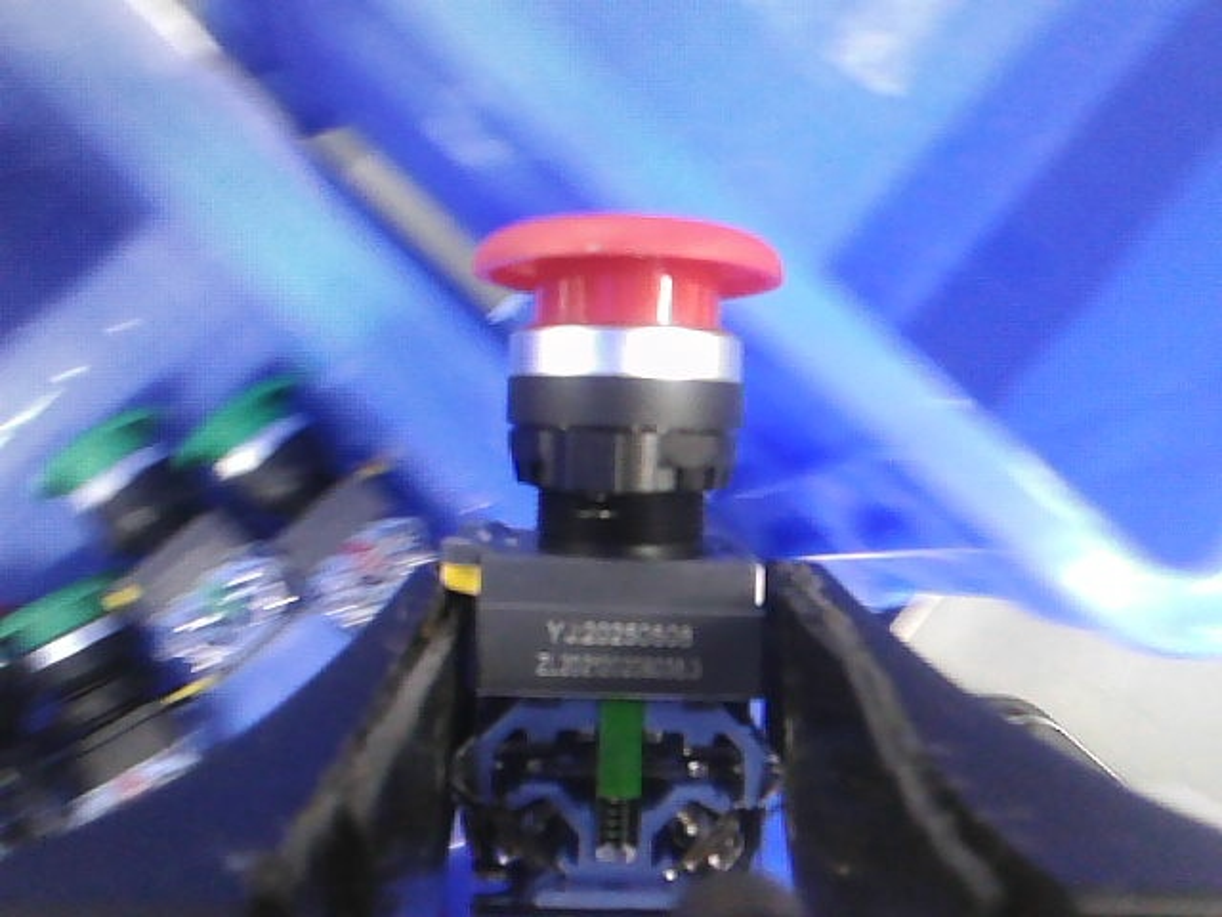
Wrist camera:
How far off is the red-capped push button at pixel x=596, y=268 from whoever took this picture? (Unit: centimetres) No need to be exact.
10cm
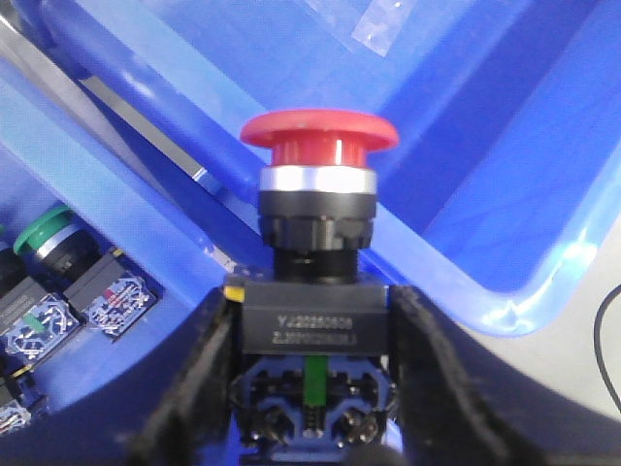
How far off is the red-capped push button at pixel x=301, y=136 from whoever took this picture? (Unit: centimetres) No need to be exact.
10cm
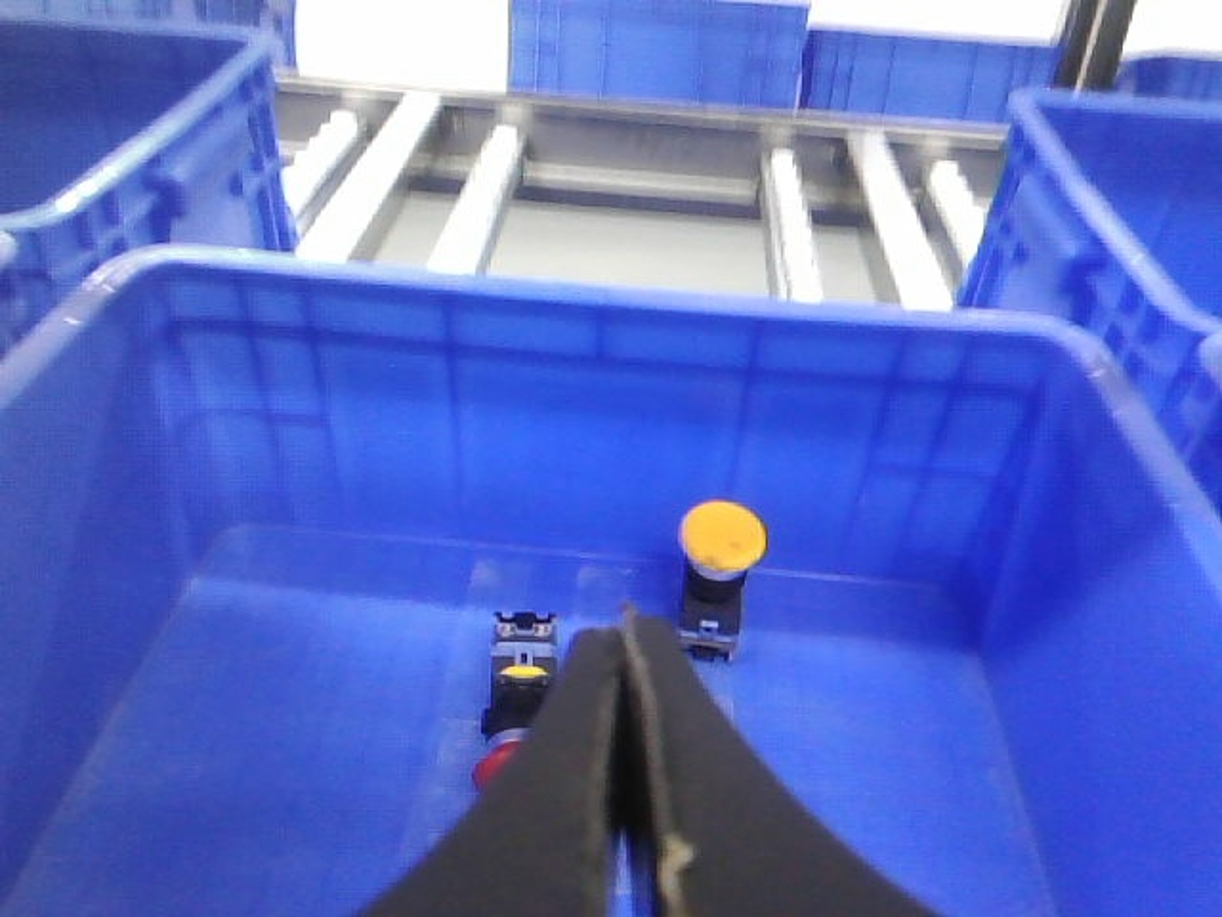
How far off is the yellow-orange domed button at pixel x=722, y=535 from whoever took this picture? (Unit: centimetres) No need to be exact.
40cm
